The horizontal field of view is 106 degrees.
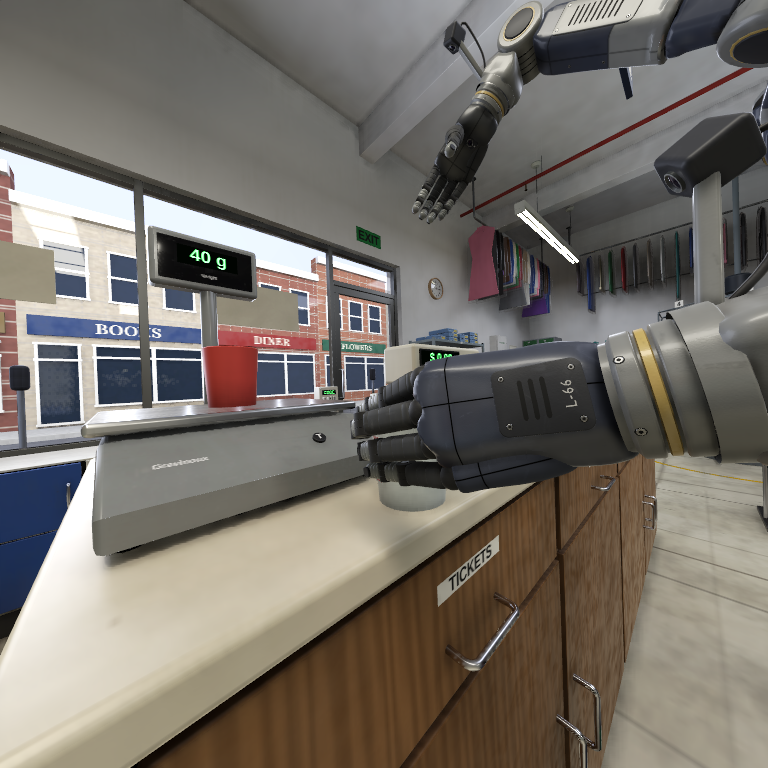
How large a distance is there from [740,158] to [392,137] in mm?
3751

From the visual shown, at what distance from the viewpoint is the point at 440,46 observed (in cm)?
235.8

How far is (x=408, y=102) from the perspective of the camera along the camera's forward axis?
2629 millimetres

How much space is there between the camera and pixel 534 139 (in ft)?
11.238

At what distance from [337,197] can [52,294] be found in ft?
7.925

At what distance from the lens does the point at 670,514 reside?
210.7 centimetres

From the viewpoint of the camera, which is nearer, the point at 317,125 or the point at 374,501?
the point at 374,501

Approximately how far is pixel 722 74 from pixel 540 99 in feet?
5.463

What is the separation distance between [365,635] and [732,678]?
5.322ft

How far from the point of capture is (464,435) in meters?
0.149

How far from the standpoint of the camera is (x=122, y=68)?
73.10 inches

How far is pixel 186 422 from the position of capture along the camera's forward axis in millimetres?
319

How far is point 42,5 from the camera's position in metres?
1.630

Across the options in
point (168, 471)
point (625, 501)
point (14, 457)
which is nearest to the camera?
point (168, 471)

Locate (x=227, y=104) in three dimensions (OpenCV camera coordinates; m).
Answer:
(-1.250, -2.232, 2.277)

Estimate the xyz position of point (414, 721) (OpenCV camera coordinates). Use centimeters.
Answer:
(2.9, 32.5, 27.5)

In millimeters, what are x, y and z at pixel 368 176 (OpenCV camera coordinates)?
(-178, -2377, 3266)

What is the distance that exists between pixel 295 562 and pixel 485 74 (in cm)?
71.3

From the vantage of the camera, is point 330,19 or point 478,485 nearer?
point 478,485

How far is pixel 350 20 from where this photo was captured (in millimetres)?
2239

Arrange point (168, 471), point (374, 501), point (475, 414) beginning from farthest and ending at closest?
1. point (374, 501)
2. point (168, 471)
3. point (475, 414)

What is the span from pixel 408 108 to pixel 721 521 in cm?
415.5

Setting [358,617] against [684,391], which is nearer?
[684,391]
